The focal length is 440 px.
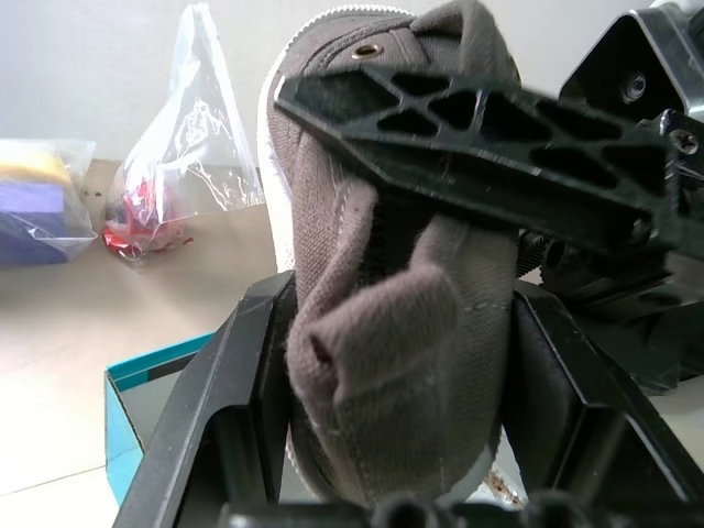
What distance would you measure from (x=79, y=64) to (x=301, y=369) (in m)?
0.448

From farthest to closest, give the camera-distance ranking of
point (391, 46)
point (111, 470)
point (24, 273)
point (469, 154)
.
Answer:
point (24, 273) → point (111, 470) → point (391, 46) → point (469, 154)

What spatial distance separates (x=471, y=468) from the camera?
0.242ft

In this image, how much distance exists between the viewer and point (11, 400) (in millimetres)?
259

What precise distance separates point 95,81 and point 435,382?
0.459 meters

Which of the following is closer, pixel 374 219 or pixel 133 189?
pixel 374 219

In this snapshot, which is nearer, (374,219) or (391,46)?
(374,219)

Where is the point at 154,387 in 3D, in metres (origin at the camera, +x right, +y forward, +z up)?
(-0.099, 0.218, -0.062)

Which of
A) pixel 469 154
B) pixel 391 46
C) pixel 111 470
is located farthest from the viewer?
pixel 111 470

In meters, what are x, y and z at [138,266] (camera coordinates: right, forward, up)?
(-0.193, 0.390, -0.001)

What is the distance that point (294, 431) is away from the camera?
0.256ft

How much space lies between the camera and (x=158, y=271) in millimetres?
394

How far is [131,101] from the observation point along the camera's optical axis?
41.7 centimetres

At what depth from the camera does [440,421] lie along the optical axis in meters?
0.066

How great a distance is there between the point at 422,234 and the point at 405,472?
1.48 inches

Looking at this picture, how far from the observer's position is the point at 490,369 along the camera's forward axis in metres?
0.072

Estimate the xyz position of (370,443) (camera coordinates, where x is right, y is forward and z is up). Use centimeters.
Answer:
(0.3, 6.4, -2.6)

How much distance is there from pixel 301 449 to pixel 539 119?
0.070m

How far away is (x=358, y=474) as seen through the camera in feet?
0.216

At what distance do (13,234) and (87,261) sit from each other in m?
0.060

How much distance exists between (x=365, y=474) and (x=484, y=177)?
0.162 feet

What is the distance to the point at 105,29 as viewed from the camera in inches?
14.72

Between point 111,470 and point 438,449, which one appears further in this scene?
point 111,470
